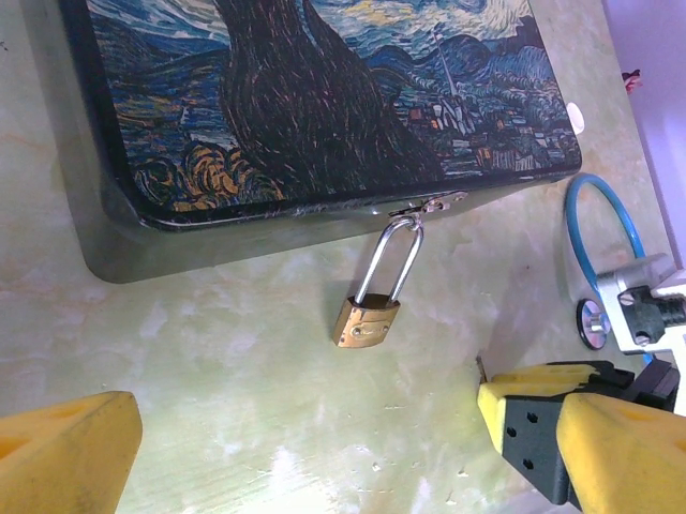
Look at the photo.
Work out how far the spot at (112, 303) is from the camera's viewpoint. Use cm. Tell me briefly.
The spot at (112, 303) sits about 16.3 cm away.
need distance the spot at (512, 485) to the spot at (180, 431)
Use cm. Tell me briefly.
My estimate is 21.8 cm.
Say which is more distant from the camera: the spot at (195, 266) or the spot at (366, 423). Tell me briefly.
The spot at (366, 423), it's more distant.
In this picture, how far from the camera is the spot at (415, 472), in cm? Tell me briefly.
About 22.8 cm from the camera.
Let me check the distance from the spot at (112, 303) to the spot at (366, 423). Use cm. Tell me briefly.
~13.4 cm
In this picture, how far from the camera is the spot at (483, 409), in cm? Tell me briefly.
Its depth is about 25.6 cm.
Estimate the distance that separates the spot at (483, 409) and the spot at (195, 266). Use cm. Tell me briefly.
About 19.1 cm.
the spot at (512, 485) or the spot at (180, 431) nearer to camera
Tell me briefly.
The closer one is the spot at (180, 431).
